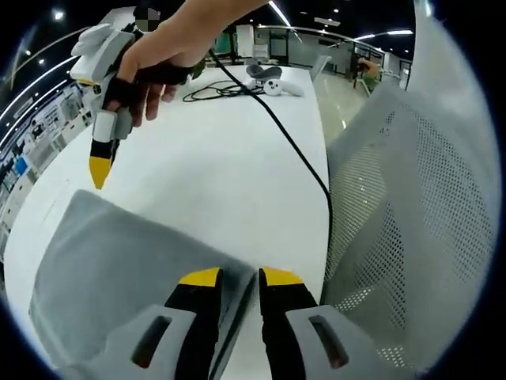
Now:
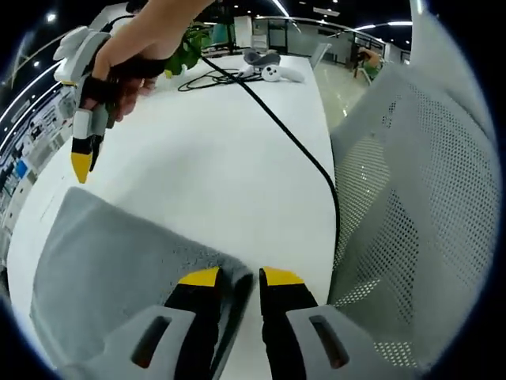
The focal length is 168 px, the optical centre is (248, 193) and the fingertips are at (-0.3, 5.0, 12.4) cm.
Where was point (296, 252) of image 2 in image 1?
[296, 256]
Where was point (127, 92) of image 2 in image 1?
[148, 97]
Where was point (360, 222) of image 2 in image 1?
[357, 231]
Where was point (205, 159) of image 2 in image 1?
[214, 170]
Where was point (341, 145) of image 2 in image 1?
[338, 159]
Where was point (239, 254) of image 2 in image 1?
[240, 255]
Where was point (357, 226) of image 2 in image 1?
[353, 234]
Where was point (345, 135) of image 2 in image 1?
[343, 148]
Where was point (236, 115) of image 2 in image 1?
[241, 129]
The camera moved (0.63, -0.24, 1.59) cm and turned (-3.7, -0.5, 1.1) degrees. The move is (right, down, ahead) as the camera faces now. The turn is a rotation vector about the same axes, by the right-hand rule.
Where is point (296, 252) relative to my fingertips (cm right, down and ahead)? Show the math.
Match in image 1: (296, 256)
Lens distortion: too large to triangulate
Depth by eye: about 13.1 cm
Right of the camera: about 4.0 cm
Down from the camera: about 5.0 cm
From the fingertips = (right, down, depth) - fingertips = (4.0, 5.0, 13.1) - (-0.3, 5.0, 12.4) = (4.3, 0.0, 0.7) cm
If I closed now, would that point be between the fingertips? maybe
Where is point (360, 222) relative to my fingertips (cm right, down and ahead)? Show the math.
Match in image 1: (357, 231)
Lens distortion: too large to triangulate
Depth by eye: about 13.0 cm
Right of the camera: about 10.5 cm
Down from the camera: about 2.7 cm
From the fingertips = (right, down, depth) - fingertips = (10.5, 2.7, 13.0) - (-0.3, 5.0, 12.4) = (10.8, -2.3, 0.6) cm
If I closed now, would that point be between the fingertips? no
